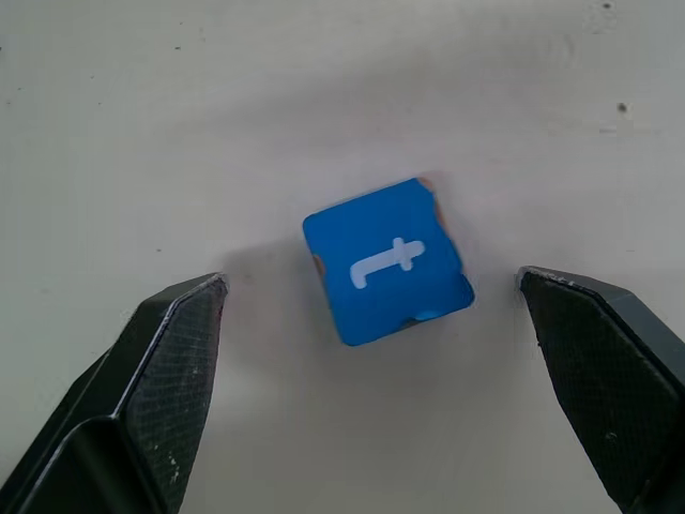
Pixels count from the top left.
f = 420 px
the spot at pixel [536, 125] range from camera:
0.110m
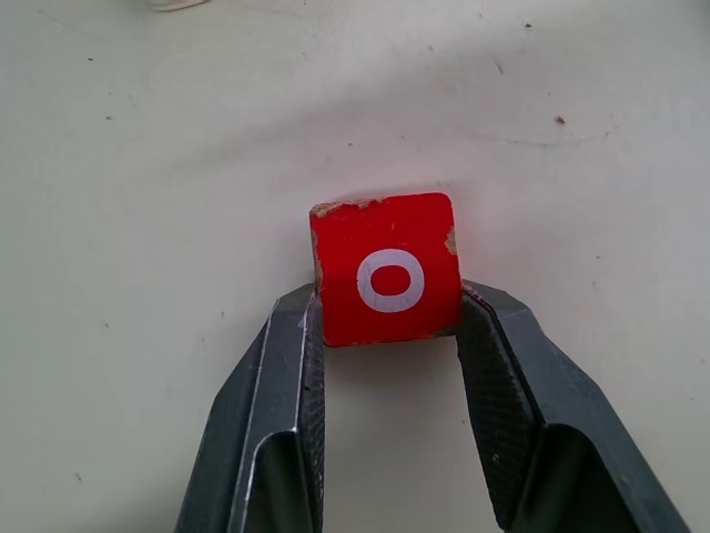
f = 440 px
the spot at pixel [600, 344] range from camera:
0.103m
